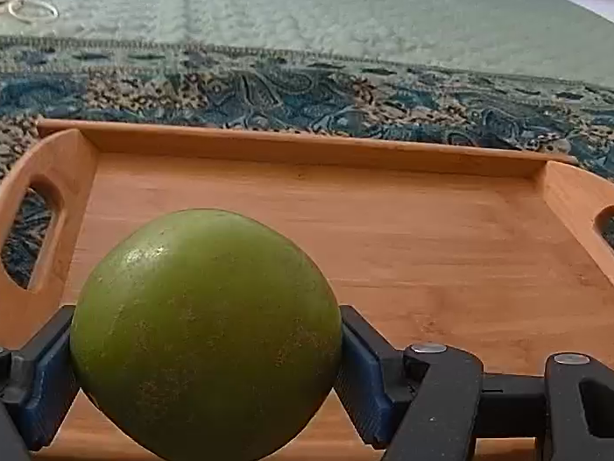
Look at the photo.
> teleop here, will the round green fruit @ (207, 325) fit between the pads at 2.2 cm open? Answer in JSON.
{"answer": false}
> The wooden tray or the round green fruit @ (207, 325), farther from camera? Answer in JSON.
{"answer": "wooden tray"}
